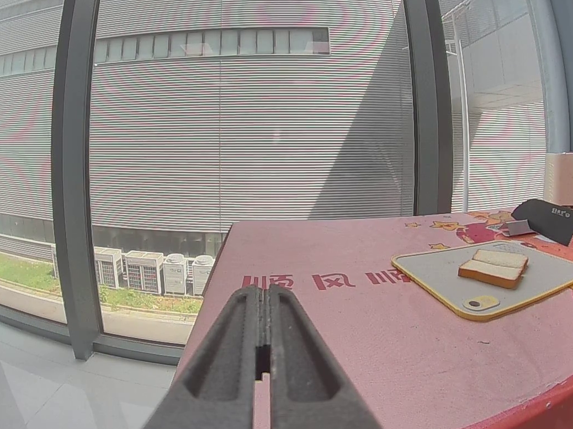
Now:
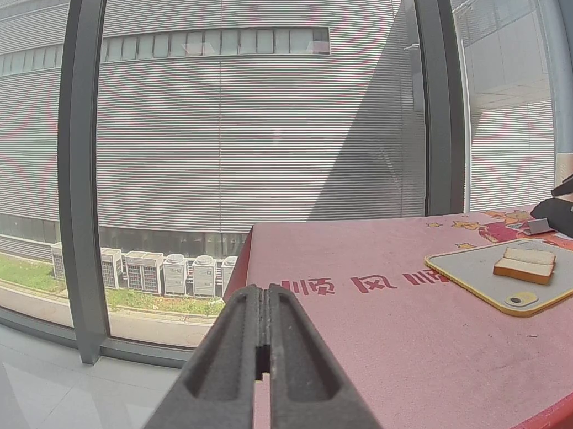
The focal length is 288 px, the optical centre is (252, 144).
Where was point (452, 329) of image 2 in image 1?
[399, 330]
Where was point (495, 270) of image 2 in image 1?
[460, 272]
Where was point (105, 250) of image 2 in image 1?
[104, 250]
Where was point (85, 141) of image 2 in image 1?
[79, 141]
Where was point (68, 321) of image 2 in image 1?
[63, 318]
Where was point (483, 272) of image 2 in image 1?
[448, 273]
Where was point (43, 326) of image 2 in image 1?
[39, 323]
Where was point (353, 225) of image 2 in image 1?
[331, 224]
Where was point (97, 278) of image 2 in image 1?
[90, 275]
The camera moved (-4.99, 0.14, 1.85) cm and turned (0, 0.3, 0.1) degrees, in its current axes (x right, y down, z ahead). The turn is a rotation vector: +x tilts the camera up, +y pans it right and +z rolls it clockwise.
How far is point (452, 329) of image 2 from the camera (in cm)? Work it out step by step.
In image 1: (399, 330)
Lens distortion: too large to triangulate
Depth by eye ≈ 20.8 cm
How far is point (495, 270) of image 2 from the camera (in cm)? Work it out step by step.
In image 1: (460, 272)
Lens distortion: too large to triangulate
Depth by eye ≈ 28.9 cm
